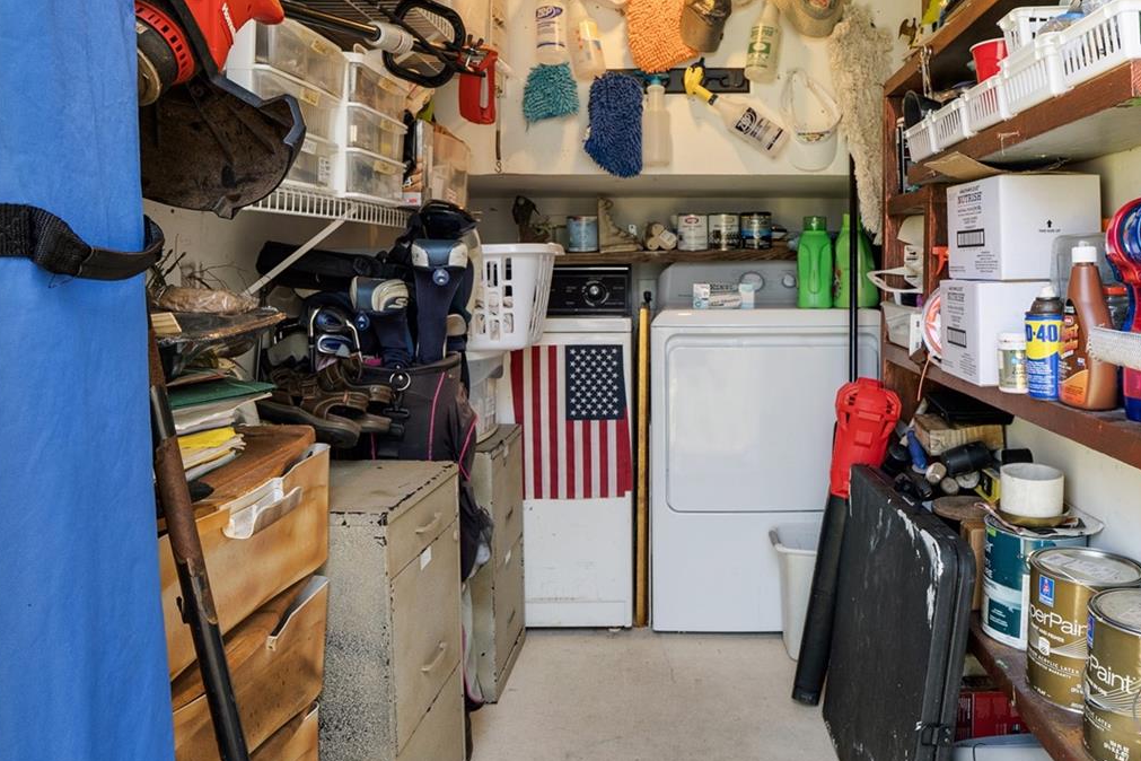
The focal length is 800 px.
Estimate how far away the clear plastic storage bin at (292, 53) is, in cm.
154.9
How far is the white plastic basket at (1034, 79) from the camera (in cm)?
139.1
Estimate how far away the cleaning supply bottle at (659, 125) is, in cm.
309.0
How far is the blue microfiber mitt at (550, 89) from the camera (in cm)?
304.1
